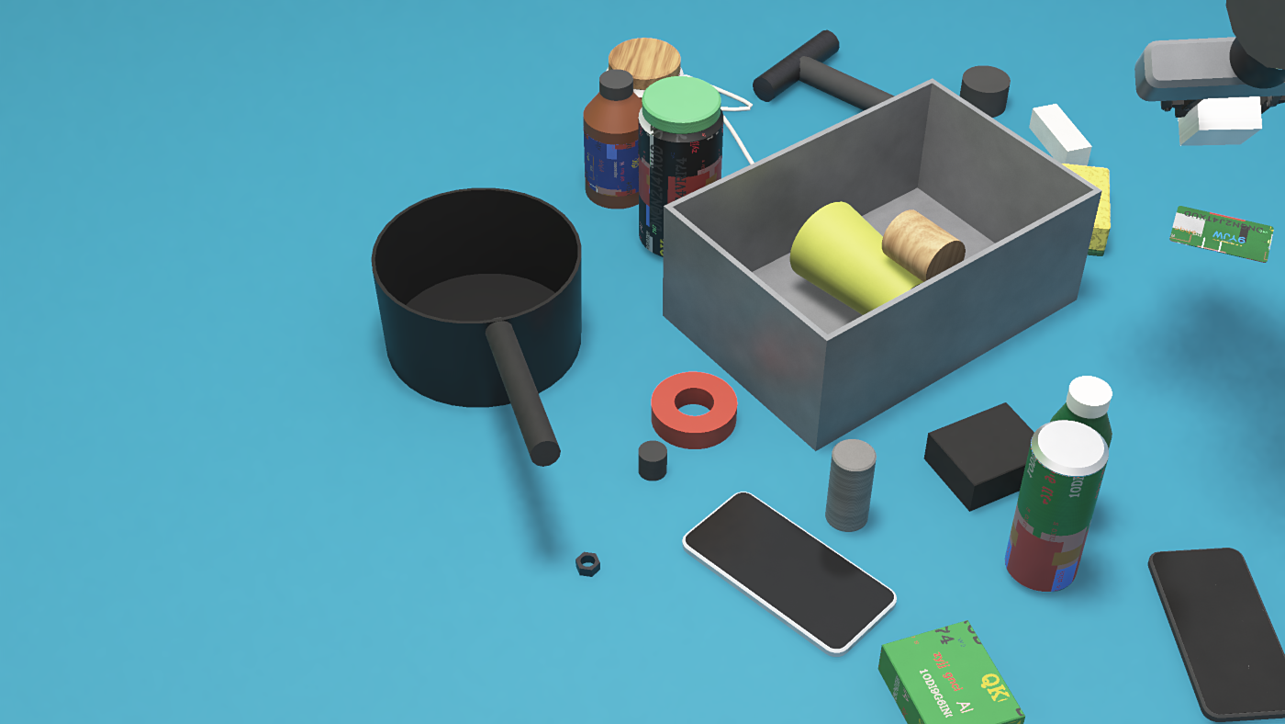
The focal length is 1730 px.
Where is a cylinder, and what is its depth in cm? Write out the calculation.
Location: (921, 245)
Edges: (889, 224), (949, 266)
Size in the image = √((949 - 889)² + (266 - 224)²) = 73 px
Actual size ≈ 6.0 cm
Distance from the camera = focal length · actual size / size in the image = 1730 · 6.0 / 73 = 142.2 cm
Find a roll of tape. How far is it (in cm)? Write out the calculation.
Location: (688, 425)
Edges: (651, 410), (736, 410)
Size in the image = 736 - 651 = 85 px
Actual size ≈ 6.8 cm
Distance from the camera = focal length · actual size / size in the image = 1730 · 6.8 / 85 = 138.4 cm
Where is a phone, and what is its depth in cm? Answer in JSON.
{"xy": [1222, 633], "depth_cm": 123.3}
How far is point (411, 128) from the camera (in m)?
1.68
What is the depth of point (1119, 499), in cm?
133.5
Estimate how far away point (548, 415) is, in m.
1.40
